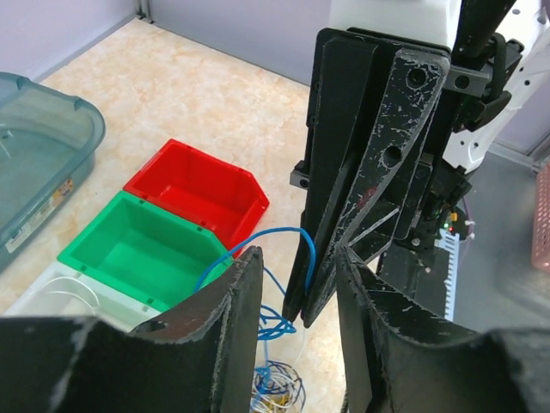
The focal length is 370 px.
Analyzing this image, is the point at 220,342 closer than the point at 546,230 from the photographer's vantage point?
Yes

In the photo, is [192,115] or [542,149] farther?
[542,149]

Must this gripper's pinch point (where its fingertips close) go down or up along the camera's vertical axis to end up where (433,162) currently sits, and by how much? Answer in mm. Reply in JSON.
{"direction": "up", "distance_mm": 42}

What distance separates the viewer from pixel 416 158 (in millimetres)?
168

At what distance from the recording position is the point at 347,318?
0.103 m

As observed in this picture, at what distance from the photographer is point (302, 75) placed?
2.937ft

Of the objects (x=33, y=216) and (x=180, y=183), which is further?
(x=180, y=183)

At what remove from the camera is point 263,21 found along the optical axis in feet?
2.824

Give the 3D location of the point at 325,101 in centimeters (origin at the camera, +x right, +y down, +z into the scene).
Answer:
(2.2, -4.6, 16.3)

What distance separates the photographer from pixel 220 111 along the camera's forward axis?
2.494 ft

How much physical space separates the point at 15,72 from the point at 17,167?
0.215m

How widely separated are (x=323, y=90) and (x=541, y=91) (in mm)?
804

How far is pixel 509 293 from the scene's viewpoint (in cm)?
60.7

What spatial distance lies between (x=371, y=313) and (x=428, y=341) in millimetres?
22

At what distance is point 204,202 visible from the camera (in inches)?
24.62

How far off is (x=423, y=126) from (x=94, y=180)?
1.911 ft

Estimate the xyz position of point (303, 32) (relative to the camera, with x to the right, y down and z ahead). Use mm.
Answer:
(67, -397, 840)

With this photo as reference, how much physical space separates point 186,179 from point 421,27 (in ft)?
1.667

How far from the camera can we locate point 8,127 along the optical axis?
2.111 ft

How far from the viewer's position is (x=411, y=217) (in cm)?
19.4

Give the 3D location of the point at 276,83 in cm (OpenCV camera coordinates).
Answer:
(0.4, -27.8, 84.3)

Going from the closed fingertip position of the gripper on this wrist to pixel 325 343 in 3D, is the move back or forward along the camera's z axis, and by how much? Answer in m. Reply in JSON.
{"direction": "forward", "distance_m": 0.368}

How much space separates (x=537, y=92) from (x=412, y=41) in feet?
2.529

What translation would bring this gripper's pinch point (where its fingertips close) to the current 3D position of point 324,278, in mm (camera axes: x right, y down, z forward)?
(12, 11, 8)

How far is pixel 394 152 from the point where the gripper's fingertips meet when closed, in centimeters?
6.0

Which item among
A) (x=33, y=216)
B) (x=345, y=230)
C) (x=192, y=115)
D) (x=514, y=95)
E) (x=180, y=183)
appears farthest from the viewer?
(x=192, y=115)

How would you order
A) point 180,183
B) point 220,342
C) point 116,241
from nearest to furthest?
point 220,342
point 116,241
point 180,183
